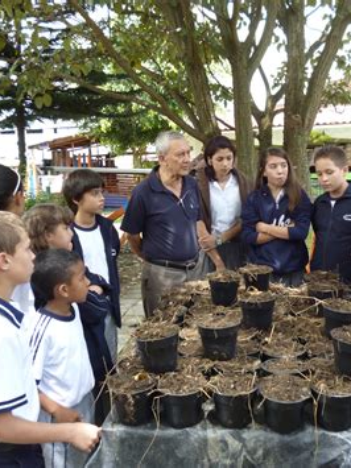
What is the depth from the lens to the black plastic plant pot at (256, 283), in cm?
271.9
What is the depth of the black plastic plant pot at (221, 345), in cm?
203.9
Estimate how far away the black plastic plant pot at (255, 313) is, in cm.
236.5
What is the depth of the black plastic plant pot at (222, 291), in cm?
260.7
